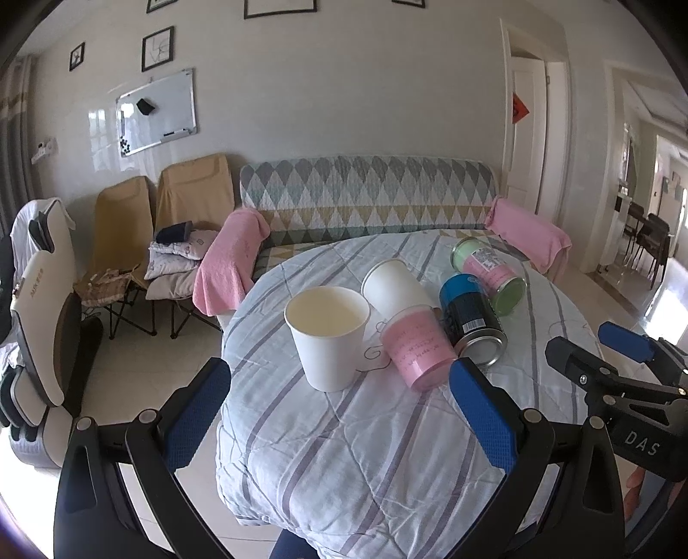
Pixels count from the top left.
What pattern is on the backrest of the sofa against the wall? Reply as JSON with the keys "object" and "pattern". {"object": "sofa backrest", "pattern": "geometric diamonds and triangles"}
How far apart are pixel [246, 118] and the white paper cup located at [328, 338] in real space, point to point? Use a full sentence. In the real scene, pixel [246, 118] and the white paper cup located at [328, 338] are separated by 149.6 cm, point to point.
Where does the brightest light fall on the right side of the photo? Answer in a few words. On the floor by the doorway
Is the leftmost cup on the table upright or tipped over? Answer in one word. Upright
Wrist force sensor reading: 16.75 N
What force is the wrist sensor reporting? The wrist sensor is reporting a force of 16.75 N.
